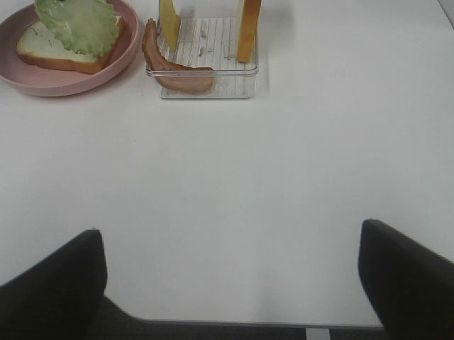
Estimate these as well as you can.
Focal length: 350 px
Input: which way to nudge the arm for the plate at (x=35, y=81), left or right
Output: left
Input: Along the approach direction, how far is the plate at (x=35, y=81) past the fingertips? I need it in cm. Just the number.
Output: 37.1
